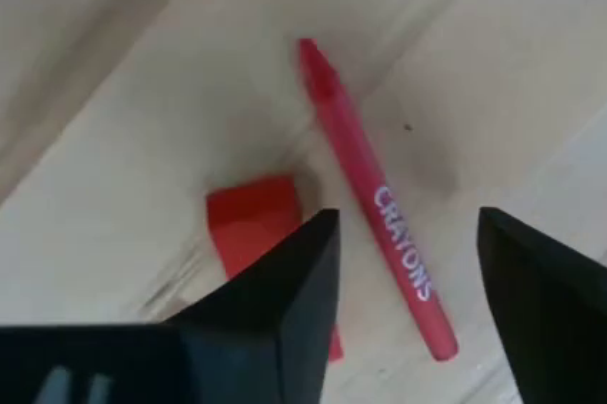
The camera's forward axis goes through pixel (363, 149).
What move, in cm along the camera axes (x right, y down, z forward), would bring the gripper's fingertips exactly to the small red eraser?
-3.7, -0.5, -0.6

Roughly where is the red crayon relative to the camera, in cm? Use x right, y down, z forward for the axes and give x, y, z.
-0.7, -0.6, 10.1

